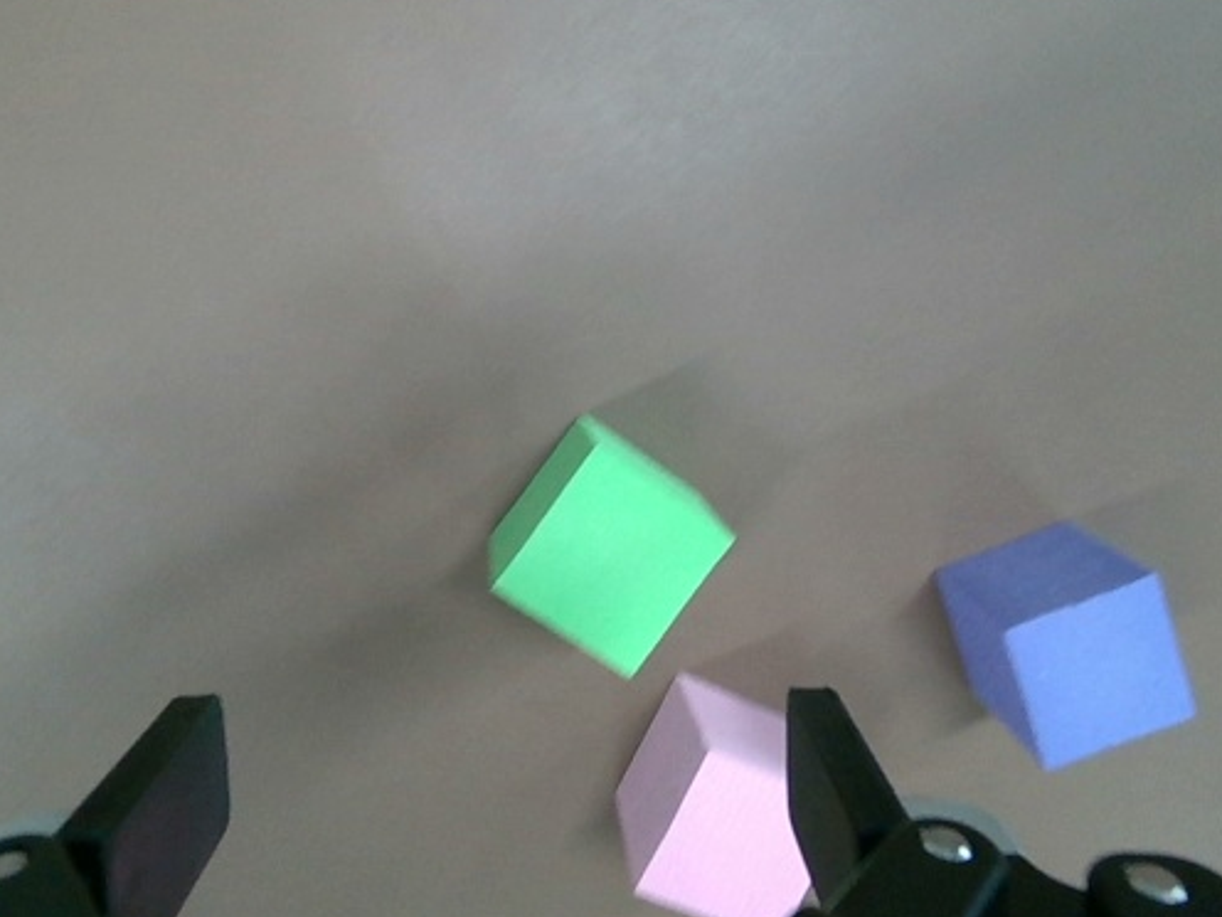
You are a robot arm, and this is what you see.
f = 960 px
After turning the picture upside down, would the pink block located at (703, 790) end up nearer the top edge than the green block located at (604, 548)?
yes

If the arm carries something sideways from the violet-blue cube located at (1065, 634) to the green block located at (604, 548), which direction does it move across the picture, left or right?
left

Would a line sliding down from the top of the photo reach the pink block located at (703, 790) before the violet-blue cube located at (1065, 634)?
no

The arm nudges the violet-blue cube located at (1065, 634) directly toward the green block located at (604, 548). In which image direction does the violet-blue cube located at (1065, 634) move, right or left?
left

